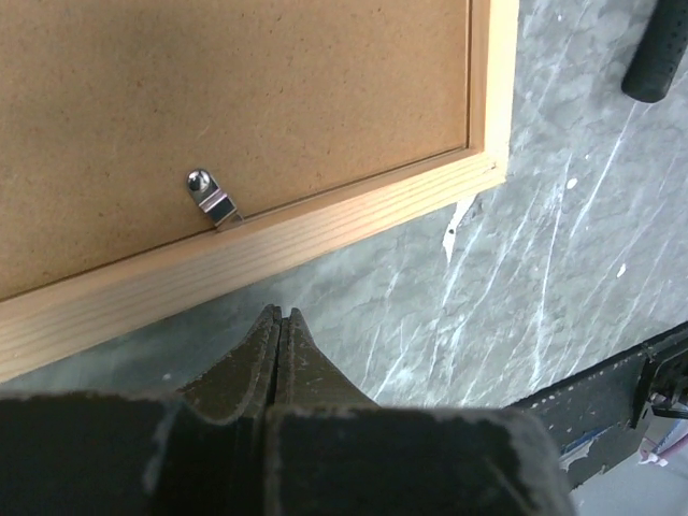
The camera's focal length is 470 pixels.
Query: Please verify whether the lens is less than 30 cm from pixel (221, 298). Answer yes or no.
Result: Yes
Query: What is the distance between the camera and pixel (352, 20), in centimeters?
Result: 13.3
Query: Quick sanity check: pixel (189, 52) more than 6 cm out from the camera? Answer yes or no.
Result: Yes
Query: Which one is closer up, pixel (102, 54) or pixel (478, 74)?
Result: pixel (102, 54)
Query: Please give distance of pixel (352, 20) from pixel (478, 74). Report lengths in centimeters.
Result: 5.4
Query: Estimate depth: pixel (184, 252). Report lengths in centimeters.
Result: 12.6
